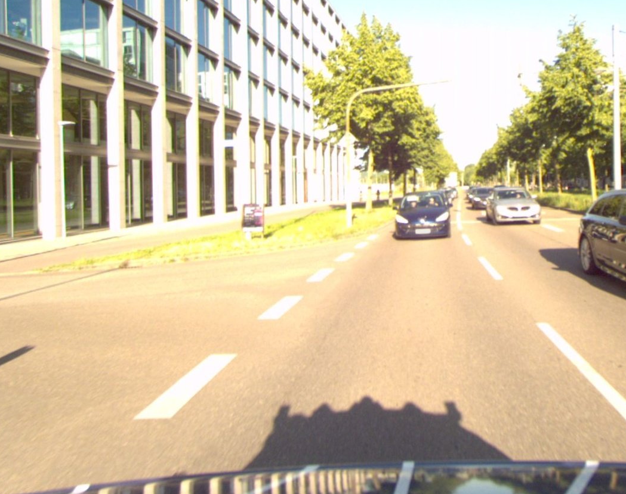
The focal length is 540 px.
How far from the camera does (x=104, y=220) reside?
32.9 m

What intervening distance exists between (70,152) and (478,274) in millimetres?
22375

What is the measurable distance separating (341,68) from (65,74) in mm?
12508

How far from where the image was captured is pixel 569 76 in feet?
85.7

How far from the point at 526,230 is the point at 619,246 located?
1221 centimetres

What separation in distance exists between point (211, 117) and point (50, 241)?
674 inches

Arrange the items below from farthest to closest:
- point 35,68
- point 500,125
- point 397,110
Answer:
point 500,125
point 397,110
point 35,68

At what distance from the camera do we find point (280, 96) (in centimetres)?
4798

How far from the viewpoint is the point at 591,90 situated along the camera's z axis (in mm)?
28059

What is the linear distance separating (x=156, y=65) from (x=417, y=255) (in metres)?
22.1

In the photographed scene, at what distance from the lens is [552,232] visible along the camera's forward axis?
17.0m

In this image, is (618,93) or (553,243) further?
(618,93)

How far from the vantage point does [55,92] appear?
23139 millimetres

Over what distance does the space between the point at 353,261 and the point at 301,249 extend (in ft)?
13.0

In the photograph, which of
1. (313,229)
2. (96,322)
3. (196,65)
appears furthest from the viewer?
(196,65)

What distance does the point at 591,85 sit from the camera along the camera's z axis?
90.8 ft

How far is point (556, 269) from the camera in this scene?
32.6ft

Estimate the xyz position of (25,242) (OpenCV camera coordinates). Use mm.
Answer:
(-10637, -341, 23344)

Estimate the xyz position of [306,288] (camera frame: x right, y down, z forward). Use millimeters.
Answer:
(-3, 684, 9754)

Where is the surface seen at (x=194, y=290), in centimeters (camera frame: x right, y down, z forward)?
(-196, 73, 1036)

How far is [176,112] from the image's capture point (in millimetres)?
35634

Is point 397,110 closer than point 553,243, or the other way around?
point 553,243

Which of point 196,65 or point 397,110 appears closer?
point 397,110
